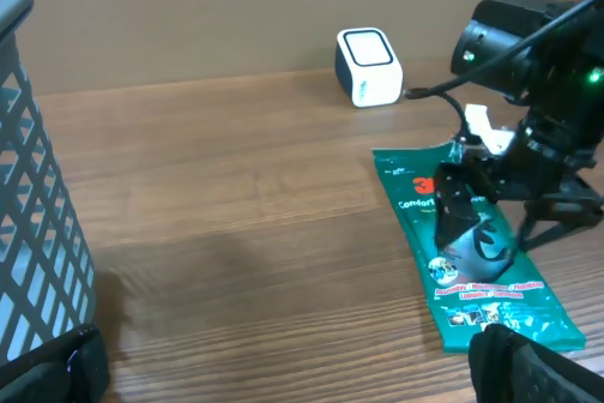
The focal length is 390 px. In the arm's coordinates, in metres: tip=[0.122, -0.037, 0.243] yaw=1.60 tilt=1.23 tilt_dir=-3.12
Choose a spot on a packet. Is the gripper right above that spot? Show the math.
Packet: pixel (473, 301)
Going straight down, the gripper lands: below the picture
Error right in the picture ~ 0.182 m
Error up in the picture ~ 0.158 m
Picture right, in the arm's axes = (cos(yaw), sin(yaw)) = (cos(1.60), sin(1.60)) = (-0.029, 1.000)
Picture up, in the arm's axes = (-sin(yaw), cos(yaw)) = (-1.000, -0.029)
Move = error right * picture right + error up * picture up = 0.182 * (-0.029, 1.000) + 0.158 * (-1.000, -0.029) = (-0.163, 0.177) m
New position = tip + move = (0.122, -0.037) + (-0.163, 0.177) = (-0.041, 0.140) m
Length of the move = sqrt((-0.163)**2 + 0.177**2) = 0.241 m
Lined up (within 0.02 m)? 0.241 >= 0.02, so no
